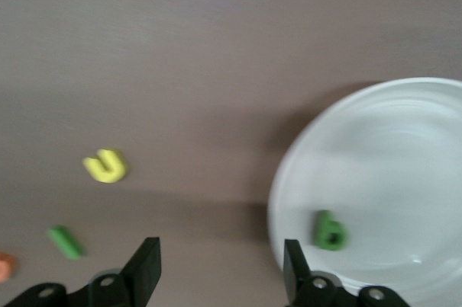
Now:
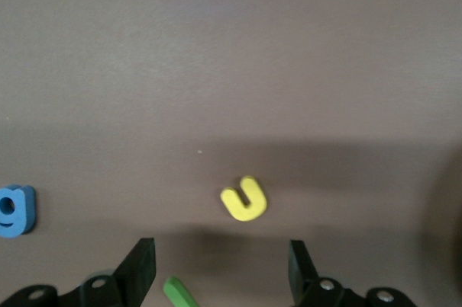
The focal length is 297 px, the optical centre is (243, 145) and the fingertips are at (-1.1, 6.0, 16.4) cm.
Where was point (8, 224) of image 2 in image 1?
out of view
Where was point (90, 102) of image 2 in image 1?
out of view
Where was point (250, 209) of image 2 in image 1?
[112, 174]
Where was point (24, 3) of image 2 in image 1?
out of view
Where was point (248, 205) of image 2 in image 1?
[110, 170]
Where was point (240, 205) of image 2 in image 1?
[102, 170]
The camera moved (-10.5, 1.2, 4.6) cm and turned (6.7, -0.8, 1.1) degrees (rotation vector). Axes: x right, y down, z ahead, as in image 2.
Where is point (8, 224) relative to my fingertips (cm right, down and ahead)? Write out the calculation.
In image 1: out of view, so can't triangulate
Estimated depth: about 19.0 cm
Right of the camera: about -15.3 cm
Down from the camera: about 5.2 cm
Offset = (right, down, depth) - fingertips = (-15.3, 5.2, 19.0) - (-1.1, 6.0, 16.4) = (-14.2, -0.8, 2.6) cm
Would closing now pinch that exact spot? no
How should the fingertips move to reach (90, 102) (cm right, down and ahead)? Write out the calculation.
In image 1: out of view, so can't triangulate
Estimated depth: about 18.6 cm
Right of the camera = (x - centre x) * depth / focal length = (90 - 243) * 18.6 / 297 = -9.6 cm
Down from the camera = (y - centre y) * depth / focal length = (102 - 145) * 18.6 / 297 = -2.7 cm
Offset = (right, down, depth) - fingertips = (-9.6, -2.7, 18.6) - (-1.1, 6.0, 16.4) = (-8.5, -8.7, 2.2) cm
Would closing now pinch that exact spot? no
